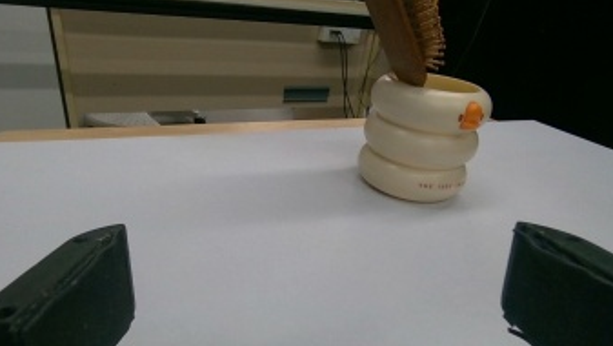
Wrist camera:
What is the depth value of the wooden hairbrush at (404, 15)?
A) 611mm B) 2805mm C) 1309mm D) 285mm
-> D) 285mm
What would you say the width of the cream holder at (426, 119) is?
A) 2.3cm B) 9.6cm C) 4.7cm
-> B) 9.6cm
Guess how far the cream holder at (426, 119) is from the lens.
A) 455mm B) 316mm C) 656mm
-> B) 316mm
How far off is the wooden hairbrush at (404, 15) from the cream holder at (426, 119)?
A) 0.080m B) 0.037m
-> A) 0.080m
